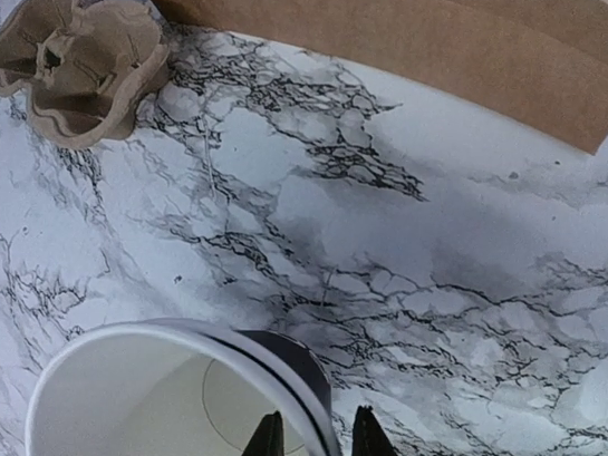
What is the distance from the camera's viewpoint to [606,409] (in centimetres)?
15.9

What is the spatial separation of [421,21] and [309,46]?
7.8cm

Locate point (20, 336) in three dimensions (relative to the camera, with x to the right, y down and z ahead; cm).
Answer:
(-21.1, 7.9, 22.5)

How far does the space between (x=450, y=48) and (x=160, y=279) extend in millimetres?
206

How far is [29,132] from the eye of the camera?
258 millimetres

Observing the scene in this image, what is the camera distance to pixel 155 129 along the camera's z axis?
234 millimetres

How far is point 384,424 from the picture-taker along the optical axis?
181 millimetres

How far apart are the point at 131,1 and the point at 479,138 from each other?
0.234 meters

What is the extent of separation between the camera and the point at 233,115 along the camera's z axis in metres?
0.226

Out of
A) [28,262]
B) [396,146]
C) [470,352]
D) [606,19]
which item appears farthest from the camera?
[28,262]

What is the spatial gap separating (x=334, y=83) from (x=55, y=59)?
0.645 ft

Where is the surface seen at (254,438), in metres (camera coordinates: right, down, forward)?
(-0.011, 0.047, 0.077)

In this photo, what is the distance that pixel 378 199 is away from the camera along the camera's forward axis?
203 mm

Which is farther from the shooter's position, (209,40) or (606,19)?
(209,40)

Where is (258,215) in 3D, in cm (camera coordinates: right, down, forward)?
(-2.5, -0.7, 21.2)

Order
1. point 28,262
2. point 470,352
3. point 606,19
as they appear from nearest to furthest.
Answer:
1. point 606,19
2. point 470,352
3. point 28,262

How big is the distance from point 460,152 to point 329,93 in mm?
83

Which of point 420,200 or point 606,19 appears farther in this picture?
point 420,200

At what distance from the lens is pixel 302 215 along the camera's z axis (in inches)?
8.18

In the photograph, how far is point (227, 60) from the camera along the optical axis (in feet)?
0.771

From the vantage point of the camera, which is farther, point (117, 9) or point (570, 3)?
point (117, 9)

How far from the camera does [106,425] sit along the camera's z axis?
3.98 inches

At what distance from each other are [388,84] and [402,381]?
0.168 meters
